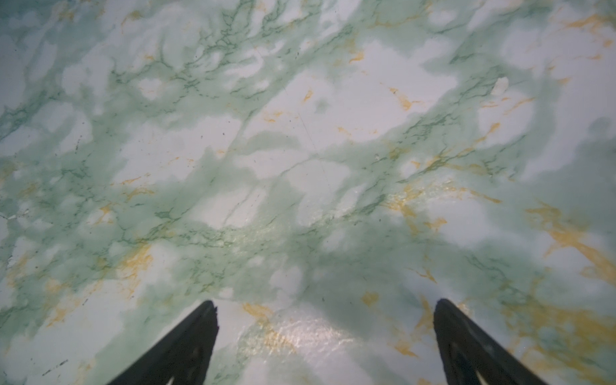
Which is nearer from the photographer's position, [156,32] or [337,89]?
[337,89]

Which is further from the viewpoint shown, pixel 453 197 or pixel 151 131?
pixel 151 131

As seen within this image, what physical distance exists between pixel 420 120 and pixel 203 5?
7.20 inches

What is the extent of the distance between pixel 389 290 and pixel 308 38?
15.9cm

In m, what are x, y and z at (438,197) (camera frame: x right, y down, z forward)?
(0.073, 0.003, 0.122)

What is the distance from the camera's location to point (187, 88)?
17.4 cm

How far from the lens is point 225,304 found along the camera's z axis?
0.505 ft

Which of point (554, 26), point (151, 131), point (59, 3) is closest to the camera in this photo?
point (554, 26)

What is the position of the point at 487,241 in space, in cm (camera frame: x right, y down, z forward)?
(9.6, 2.4, 11.5)

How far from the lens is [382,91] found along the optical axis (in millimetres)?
134

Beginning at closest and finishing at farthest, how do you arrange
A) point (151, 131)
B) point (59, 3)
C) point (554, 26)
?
point (554, 26), point (151, 131), point (59, 3)

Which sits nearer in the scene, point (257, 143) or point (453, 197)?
point (453, 197)

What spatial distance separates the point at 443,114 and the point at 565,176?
6.6 cm

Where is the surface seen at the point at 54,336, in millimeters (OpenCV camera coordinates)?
(-194, 103, 192)

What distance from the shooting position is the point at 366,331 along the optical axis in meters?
0.129

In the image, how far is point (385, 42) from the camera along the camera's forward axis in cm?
13.5

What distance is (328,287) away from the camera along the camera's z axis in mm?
136

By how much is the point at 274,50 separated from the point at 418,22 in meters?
0.095

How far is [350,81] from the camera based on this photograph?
140 mm

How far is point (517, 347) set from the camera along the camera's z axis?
0.109 meters

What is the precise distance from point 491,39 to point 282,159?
139 mm

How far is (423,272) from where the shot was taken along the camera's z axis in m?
0.122

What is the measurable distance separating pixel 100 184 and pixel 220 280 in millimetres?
128
